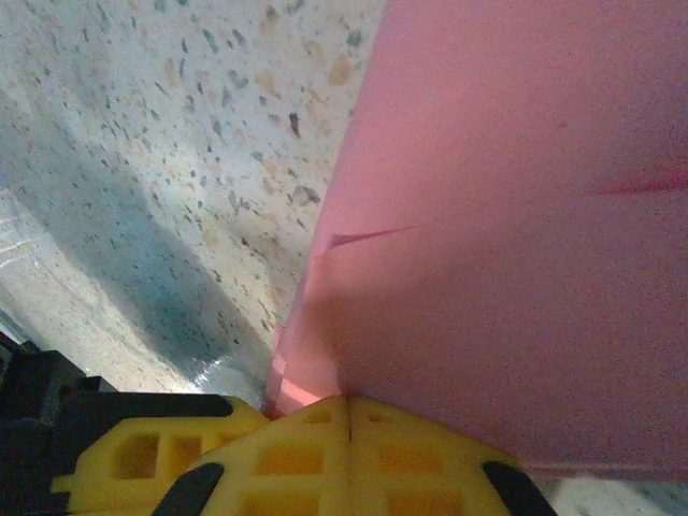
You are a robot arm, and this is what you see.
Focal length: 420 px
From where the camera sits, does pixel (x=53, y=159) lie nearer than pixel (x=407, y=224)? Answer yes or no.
no

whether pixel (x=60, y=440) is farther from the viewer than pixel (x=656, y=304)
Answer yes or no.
yes

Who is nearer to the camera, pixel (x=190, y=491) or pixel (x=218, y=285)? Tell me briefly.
Of pixel (x=190, y=491) and pixel (x=218, y=285), the shallower in depth is pixel (x=190, y=491).

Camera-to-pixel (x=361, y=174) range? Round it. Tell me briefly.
Looking through the camera, pixel (x=361, y=174) is about 6 centimetres away.

